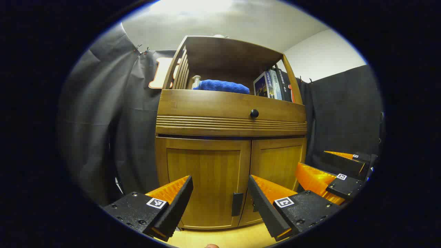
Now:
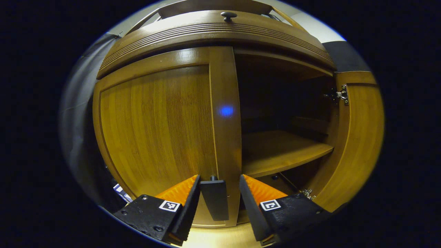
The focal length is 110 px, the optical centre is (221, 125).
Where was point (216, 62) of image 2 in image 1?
[244, 147]
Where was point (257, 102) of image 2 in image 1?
hidden
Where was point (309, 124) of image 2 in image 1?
hidden
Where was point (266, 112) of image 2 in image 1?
hidden
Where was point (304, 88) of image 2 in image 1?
hidden
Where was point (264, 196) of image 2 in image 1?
on the gripper
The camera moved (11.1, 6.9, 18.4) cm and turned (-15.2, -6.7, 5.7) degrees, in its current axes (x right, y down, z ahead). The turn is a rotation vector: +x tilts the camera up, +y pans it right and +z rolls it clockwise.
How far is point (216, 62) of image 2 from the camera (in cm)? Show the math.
Same point in image 1: (244, 147)
Lens distortion: too large to triangulate
Estimated depth ~ 11.6 cm
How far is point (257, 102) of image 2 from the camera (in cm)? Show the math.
Same point in image 1: hidden, so can't triangulate
Estimated depth ~ 42.6 cm
